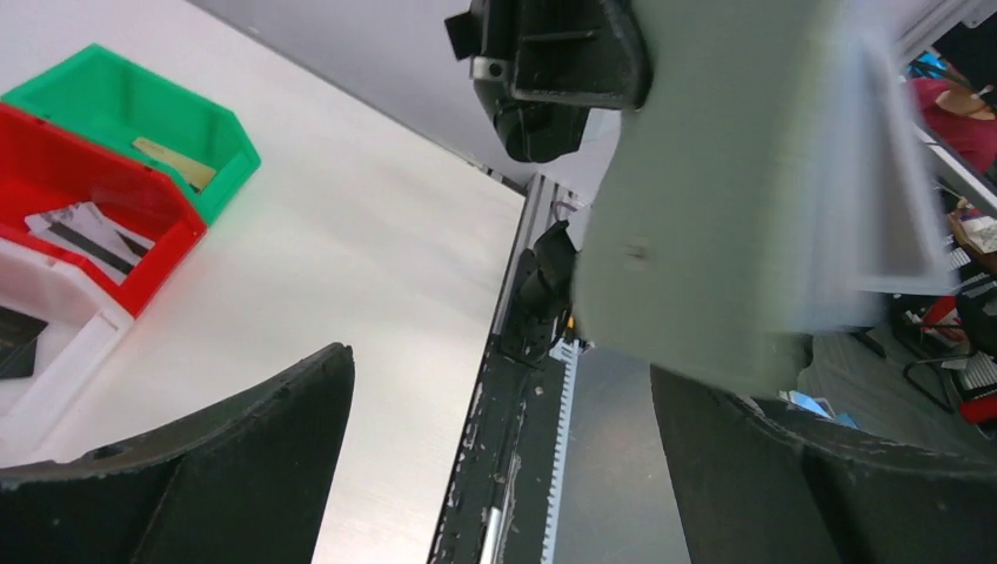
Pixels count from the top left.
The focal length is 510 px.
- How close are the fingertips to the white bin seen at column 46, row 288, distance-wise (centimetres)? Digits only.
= 43.7
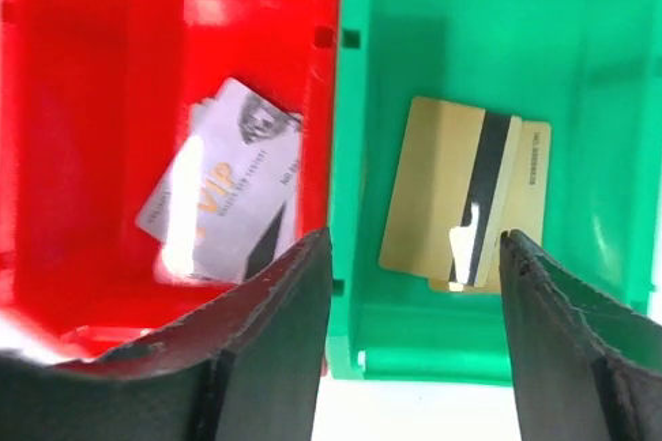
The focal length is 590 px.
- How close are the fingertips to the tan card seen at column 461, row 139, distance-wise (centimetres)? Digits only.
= 14.5
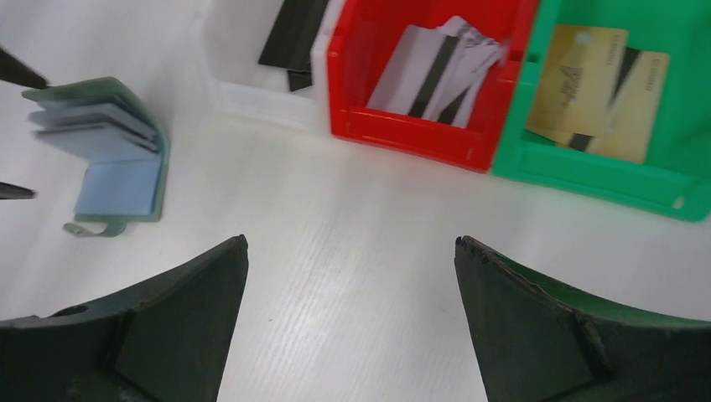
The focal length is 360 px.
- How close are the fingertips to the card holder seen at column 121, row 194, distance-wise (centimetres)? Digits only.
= 31.0
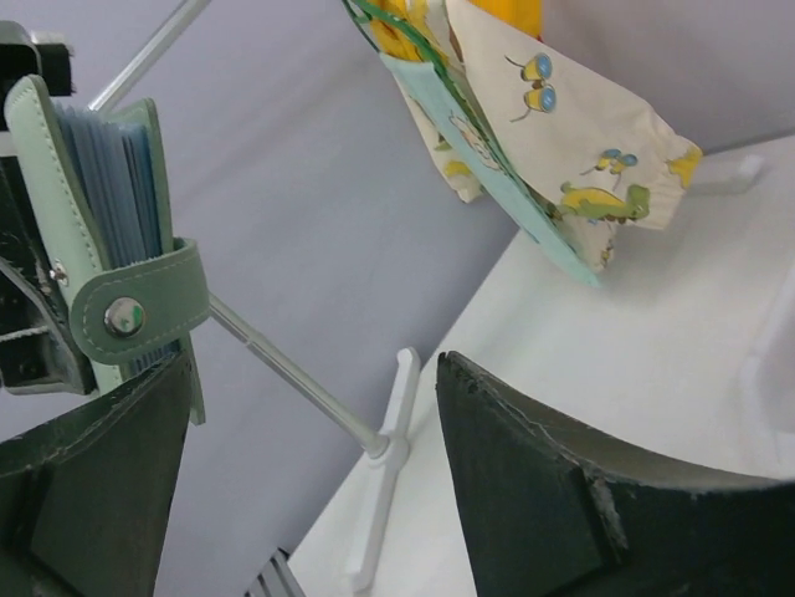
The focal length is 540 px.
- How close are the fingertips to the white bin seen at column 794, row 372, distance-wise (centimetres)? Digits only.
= 37.2
